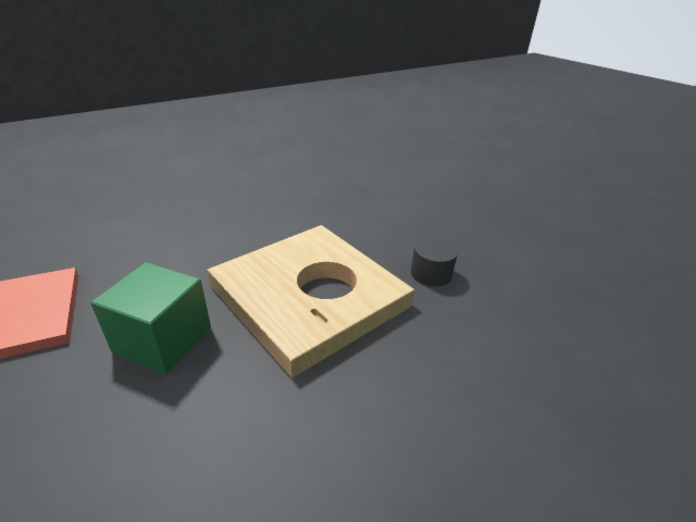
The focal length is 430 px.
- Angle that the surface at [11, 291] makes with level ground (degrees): 0
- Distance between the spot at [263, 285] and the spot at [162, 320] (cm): 7
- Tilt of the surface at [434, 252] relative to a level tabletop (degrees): 0
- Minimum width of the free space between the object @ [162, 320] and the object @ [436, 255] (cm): 14
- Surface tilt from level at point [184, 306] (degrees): 90
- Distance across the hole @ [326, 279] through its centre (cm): 4
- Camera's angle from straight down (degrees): 54
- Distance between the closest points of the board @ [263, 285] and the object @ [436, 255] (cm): 2
